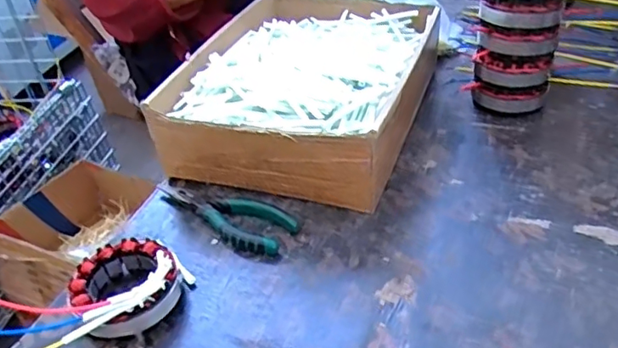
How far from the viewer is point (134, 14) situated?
38.13 inches

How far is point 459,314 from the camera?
0.443 m

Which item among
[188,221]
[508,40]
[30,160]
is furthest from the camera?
[30,160]

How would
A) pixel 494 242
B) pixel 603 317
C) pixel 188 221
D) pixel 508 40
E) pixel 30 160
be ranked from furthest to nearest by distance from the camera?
pixel 30 160 → pixel 508 40 → pixel 188 221 → pixel 494 242 → pixel 603 317

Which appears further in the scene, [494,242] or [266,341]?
[494,242]

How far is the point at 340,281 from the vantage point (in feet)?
1.570

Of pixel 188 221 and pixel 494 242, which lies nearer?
pixel 494 242

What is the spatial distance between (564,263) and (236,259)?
0.279 meters

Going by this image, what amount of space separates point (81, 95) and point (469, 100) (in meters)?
0.917

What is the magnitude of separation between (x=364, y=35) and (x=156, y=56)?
0.518 meters

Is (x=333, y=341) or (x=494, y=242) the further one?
(x=494, y=242)

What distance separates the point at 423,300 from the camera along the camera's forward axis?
0.456 m

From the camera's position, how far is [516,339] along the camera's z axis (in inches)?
16.53

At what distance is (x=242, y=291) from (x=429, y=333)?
0.512 feet

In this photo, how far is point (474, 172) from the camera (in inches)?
22.83

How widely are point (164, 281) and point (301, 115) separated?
0.637 feet

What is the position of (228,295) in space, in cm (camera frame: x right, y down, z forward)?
(-6.7, 10.1, 47.9)

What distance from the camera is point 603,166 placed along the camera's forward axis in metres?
0.574

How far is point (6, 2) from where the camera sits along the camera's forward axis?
3.803 ft

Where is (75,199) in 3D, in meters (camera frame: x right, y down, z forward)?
(-0.450, 0.048, 1.117)

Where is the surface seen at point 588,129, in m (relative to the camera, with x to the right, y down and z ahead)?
(0.309, -0.049, 0.626)

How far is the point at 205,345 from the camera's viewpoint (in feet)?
1.444

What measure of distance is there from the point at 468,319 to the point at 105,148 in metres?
1.122
